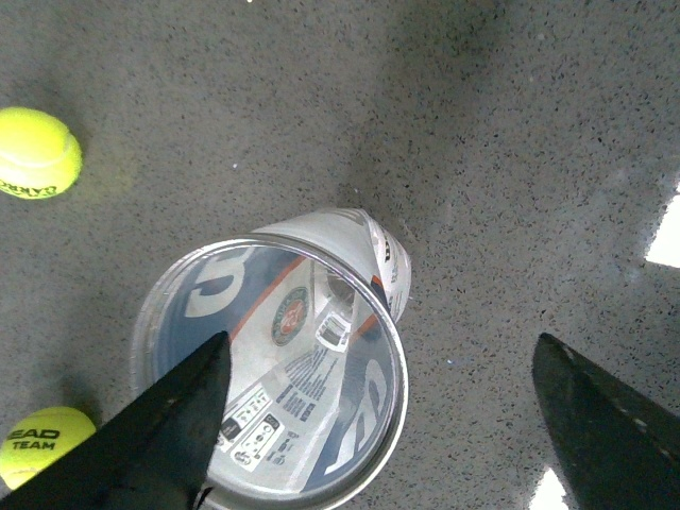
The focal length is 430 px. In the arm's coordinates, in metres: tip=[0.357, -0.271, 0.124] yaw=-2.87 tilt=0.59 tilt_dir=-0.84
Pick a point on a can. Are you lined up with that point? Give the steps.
Can: at (279, 446)
Where the gripper would land: (385, 341)
Error right in the image ~ -0.041 m
Error up in the image ~ -0.046 m
Image right, in the arm's axes = (cos(yaw), sin(yaw)) = (cos(-2.87), sin(-2.87)) = (-0.963, -0.268)
Image up, in the arm's axes = (-sin(yaw), cos(yaw)) = (0.268, -0.963)
Move = error right * image right + error up * image up = -0.041 * (-0.963, -0.268) + (-0.046) * (0.268, -0.963) = (0.027, 0.055) m
New position = tip + move = (0.357, -0.271) + (0.027, 0.055) = (0.384, -0.216) m
Distance to move = sqrt(0.027**2 + 0.055**2) = 0.061 m
Lined up (within 0.02 m)? 0.061 >= 0.02, so no
